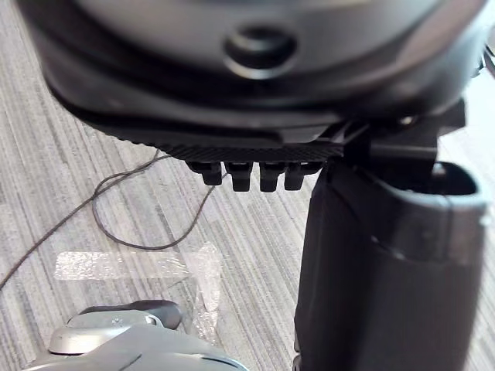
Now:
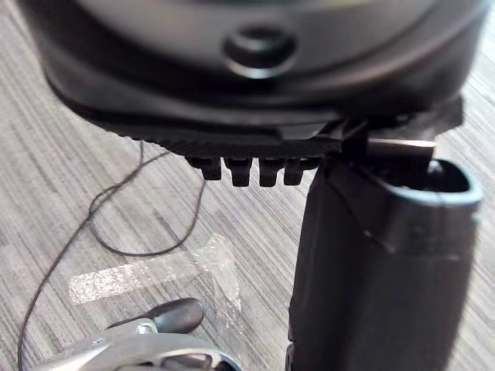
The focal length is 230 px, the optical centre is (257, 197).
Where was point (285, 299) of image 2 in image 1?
[258, 321]
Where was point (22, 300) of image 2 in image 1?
[5, 262]
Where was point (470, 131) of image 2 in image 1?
hidden
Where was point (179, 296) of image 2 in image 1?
[162, 295]
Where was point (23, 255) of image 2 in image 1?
[16, 218]
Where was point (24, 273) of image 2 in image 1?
[14, 236]
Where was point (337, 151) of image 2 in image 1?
on the gripper
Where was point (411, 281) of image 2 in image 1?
on the gripper
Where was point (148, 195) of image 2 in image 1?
[156, 190]
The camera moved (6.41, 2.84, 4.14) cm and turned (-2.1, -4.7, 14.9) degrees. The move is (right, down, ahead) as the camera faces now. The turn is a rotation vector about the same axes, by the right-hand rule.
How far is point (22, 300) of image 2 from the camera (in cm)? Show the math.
Match in image 1: (5, 262)
Lens distortion: too large to triangulate
Depth ≈ 52.2 cm
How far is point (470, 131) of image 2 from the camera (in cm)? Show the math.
Match in image 1: hidden, so can't triangulate
Depth ≈ 75.4 cm
